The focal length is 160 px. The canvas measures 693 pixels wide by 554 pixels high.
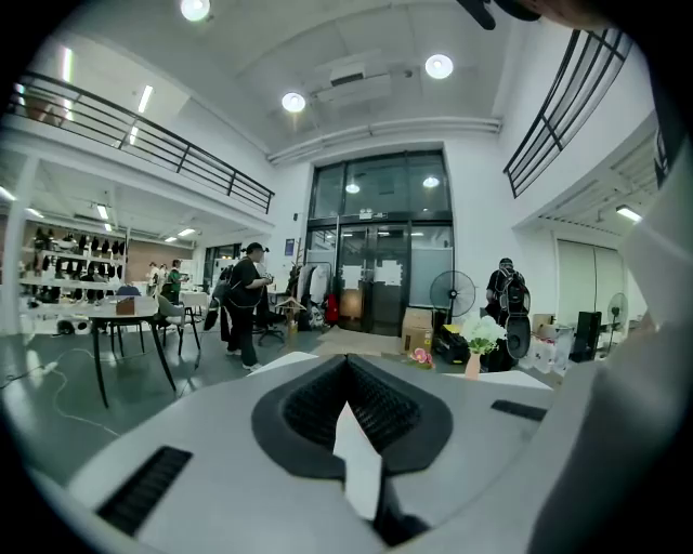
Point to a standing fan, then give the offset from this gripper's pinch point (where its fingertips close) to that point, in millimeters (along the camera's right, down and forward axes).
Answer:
(452, 294), offset (1936, 322, 2589)

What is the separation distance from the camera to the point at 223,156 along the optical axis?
3116 mm

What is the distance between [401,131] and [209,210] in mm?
5011

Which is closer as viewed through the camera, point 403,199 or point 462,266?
point 462,266

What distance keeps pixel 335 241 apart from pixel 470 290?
3349 mm

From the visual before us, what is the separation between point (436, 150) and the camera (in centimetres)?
352.4

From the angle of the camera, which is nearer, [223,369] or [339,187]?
[223,369]

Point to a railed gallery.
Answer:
[142,134]

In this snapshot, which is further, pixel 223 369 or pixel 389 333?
pixel 389 333

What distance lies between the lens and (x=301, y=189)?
4.50 meters

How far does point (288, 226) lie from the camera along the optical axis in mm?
4542

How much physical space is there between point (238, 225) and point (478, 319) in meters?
5.05

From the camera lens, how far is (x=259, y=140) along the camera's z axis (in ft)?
13.02

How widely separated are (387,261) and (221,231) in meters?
5.17

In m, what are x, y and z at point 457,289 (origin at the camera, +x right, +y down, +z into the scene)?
(2.230, 0.302, 2.917)

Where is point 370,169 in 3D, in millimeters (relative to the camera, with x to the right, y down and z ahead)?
(716, -2993, 4196)

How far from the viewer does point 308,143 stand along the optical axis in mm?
3983

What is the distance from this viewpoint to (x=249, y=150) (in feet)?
12.47

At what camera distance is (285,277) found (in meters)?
4.41
